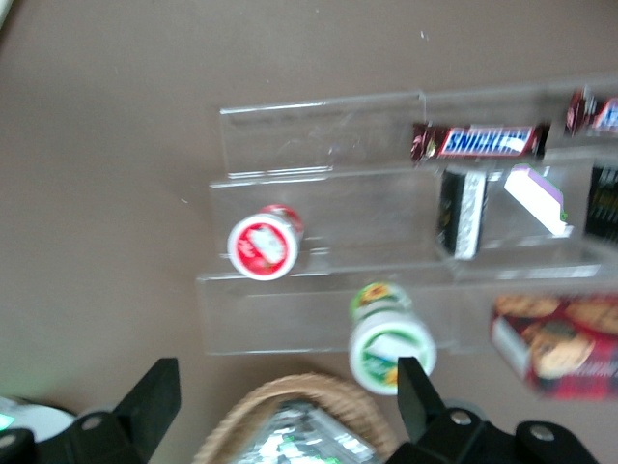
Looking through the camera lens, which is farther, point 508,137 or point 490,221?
point 490,221

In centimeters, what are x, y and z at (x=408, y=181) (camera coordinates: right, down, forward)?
(11.6, -6.3, 45.4)

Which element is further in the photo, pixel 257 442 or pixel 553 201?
pixel 257 442

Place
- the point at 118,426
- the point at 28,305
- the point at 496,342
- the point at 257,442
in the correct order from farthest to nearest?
1. the point at 28,305
2. the point at 257,442
3. the point at 496,342
4. the point at 118,426

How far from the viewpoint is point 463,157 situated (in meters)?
0.405

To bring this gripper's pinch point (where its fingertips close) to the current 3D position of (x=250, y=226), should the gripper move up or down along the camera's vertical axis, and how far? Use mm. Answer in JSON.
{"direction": "up", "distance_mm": 58}

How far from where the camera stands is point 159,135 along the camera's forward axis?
463mm

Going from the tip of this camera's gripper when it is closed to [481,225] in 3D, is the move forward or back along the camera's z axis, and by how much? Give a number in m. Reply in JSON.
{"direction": "forward", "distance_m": 0.166}

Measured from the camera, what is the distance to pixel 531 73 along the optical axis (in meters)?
0.421

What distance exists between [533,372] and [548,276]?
3.98 inches

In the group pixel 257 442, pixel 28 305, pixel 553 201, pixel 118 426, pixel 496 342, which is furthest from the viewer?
pixel 28 305

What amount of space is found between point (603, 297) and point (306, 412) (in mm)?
333

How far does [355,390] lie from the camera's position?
1.699 ft

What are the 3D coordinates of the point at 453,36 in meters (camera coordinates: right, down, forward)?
(0.159, -0.223, 0.419)

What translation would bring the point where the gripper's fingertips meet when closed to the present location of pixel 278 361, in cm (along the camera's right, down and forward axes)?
(-3.9, 12.6, 36.3)

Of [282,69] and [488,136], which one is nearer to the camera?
[488,136]

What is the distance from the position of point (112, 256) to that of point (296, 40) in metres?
0.367

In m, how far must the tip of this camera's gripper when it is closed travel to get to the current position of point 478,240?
0.233

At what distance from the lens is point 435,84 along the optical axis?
1.412 ft

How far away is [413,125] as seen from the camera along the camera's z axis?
16.16 inches

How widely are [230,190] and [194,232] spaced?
7.4cm

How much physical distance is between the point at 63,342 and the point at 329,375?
0.387m

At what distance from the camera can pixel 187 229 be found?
486 millimetres

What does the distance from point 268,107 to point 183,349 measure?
0.349 m

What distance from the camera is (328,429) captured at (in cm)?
45.5

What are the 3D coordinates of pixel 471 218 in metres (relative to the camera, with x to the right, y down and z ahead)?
(0.136, -0.012, 0.320)

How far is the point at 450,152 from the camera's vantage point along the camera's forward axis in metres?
0.402
